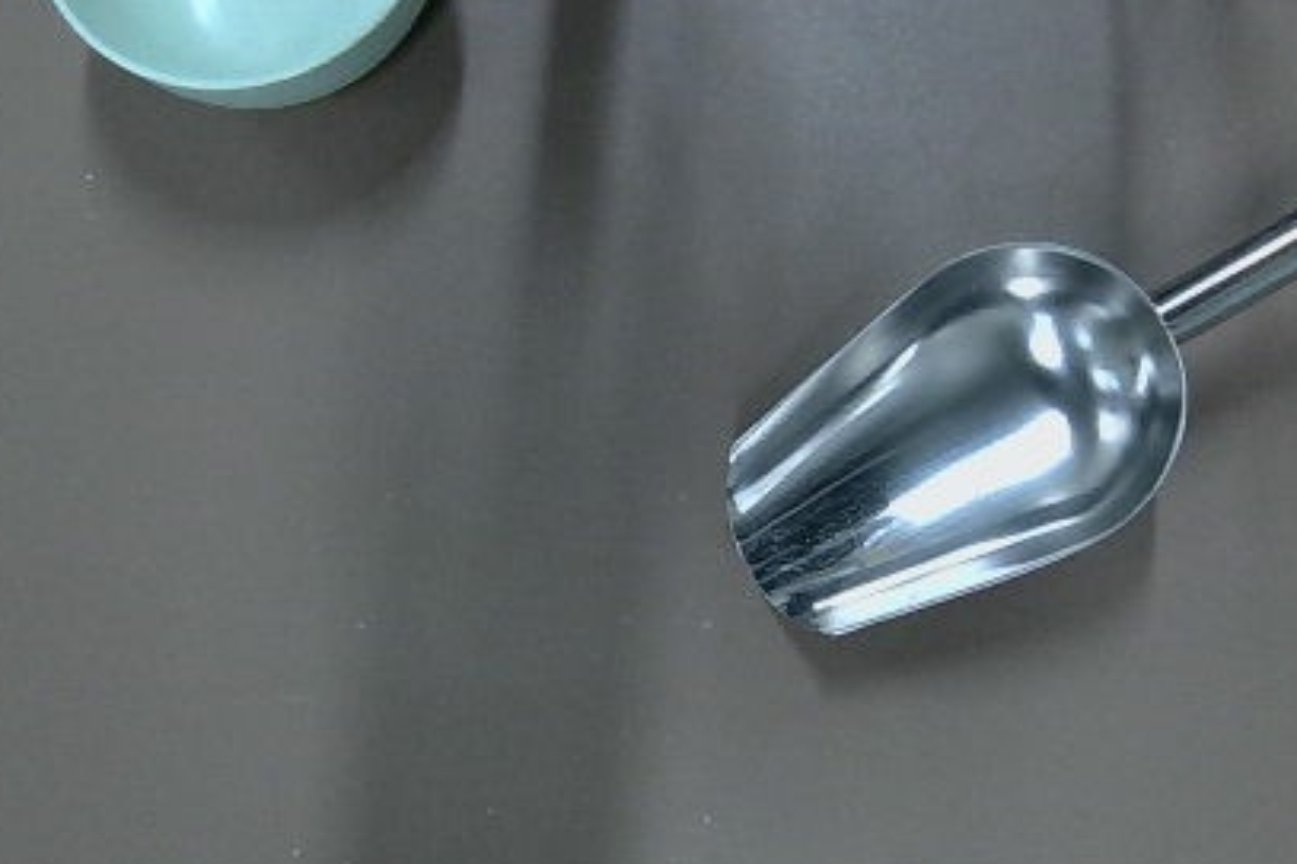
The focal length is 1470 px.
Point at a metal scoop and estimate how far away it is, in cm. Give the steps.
Pixel: (995, 422)
Endpoints: (1037, 244), (1158, 487)
Apparent size = √((1158 − 1037)² + (487 − 244)²) = 271 px
Actual size ≈ 8.3 cm
Distance = focal length × actual size ÷ apparent size = 1470 × 8.3 ÷ 271 = 45.0 cm
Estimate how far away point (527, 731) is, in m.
0.481
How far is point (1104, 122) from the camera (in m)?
0.500
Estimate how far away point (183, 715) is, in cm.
48.9
